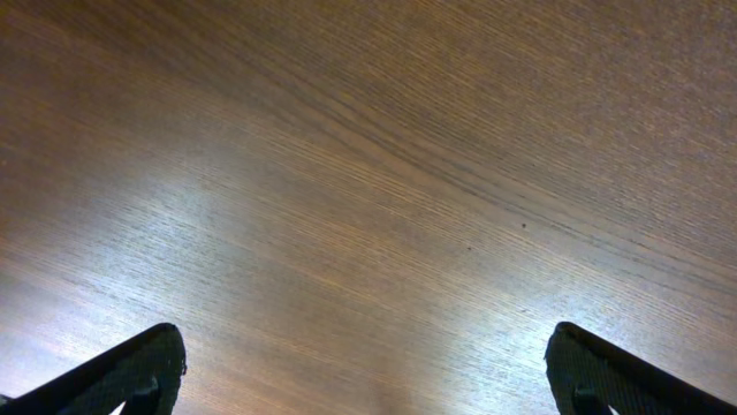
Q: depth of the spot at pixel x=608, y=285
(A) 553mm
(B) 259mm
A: (B)
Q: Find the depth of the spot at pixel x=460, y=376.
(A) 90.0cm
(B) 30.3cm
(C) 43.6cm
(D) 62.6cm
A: (B)
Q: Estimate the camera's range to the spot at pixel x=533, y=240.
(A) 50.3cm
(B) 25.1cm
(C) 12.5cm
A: (B)
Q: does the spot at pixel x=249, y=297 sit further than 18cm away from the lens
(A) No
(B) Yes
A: (B)
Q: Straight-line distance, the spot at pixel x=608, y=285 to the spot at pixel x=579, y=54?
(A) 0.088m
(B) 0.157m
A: (B)
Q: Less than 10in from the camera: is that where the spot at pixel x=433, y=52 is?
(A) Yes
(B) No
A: (A)
